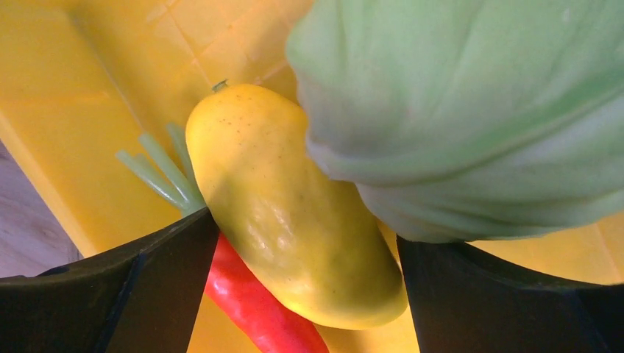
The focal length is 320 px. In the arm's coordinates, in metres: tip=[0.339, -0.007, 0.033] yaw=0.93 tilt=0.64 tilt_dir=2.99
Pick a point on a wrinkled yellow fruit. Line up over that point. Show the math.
Wrinkled yellow fruit: pixel (297, 223)
Going straight down, the gripper lands at: (305, 215)
Error right in the image ~ 0.009 m (as if seen from straight overhead; perspective puts the point's pixel left of the landing spot)
Error up in the image ~ 0.011 m (as if seen from straight overhead; perspective puts the point's pixel below the landing spot)
Image right, in the arm's axes = (cos(yaw), sin(yaw)) = (cos(0.93), sin(0.93)) = (0.598, 0.802)
Image up, in the arm's axes = (-sin(yaw), cos(yaw)) = (-0.802, 0.598)
Move = error right * image right + error up * image up = 0.009 * (0.598, 0.802) + 0.011 * (-0.802, 0.598) = (-0.003, 0.014) m
Goal = tip + move = (0.339, -0.007) + (-0.003, 0.014) = (0.336, 0.007) m
Distance to move = sqrt((-0.003)**2 + 0.014**2) = 0.014 m
Lined up to begin with (within 0.02 m)? 0.014 < 0.02, so yes
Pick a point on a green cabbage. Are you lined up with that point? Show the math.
Green cabbage: pixel (460, 93)
Going straight down, the gripper lands at: (305, 215)
Error right in the image ~ 0.057 m
Error up in the image ~ 0.059 m
Image right, in the arm's axes = (cos(yaw), sin(yaw)) = (cos(0.93), sin(0.93)) = (0.598, 0.802)
Image up, in the arm's axes = (-sin(yaw), cos(yaw)) = (-0.802, 0.598)
Move = error right * image right + error up * image up = 0.057 * (0.598, 0.802) + 0.059 * (-0.802, 0.598) = (-0.013, 0.081) m
Goal = tip + move = (0.339, -0.007) + (-0.013, 0.081) = (0.326, 0.074) m
Distance to move = sqrt((-0.013)**2 + 0.081**2) = 0.082 m
Lined up (within 0.02 m)? 0.082 >= 0.02, so no
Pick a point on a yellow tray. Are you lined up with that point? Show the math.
Yellow tray: pixel (111, 64)
Going straight down, the gripper lands at: (305, 215)
Error right in the image ~ -0.125 m
Error up in the image ~ 0.069 m
Image right, in the arm's axes = (cos(yaw), sin(yaw)) = (cos(0.93), sin(0.93)) = (0.598, 0.802)
Image up, in the arm's axes = (-sin(yaw), cos(yaw)) = (-0.802, 0.598)
Move = error right * image right + error up * image up = -0.125 * (0.598, 0.802) + 0.069 * (-0.802, 0.598) = (-0.130, -0.059) m
Goal = tip + move = (0.339, -0.007) + (-0.130, -0.059) = (0.209, -0.066) m
Distance to move = sqrt((-0.130)**2 + (-0.059)**2) = 0.143 m
Lined up (within 0.02 m)? 0.143 >= 0.02, so no
